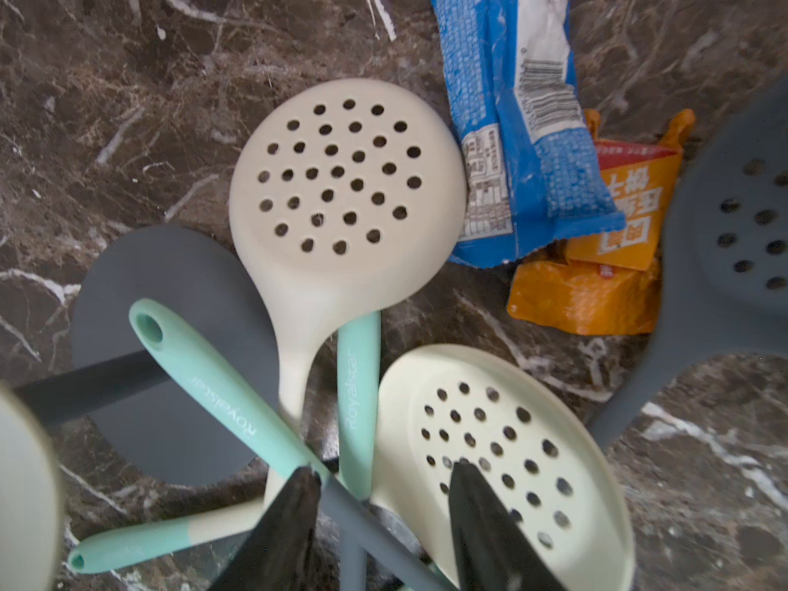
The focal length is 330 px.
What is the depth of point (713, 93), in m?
0.127
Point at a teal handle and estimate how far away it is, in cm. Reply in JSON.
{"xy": [184, 353], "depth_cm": 13.6}
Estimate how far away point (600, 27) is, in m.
0.133
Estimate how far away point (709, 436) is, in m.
0.140
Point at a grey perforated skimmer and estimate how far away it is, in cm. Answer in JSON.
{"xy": [762, 220], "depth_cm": 11.7}
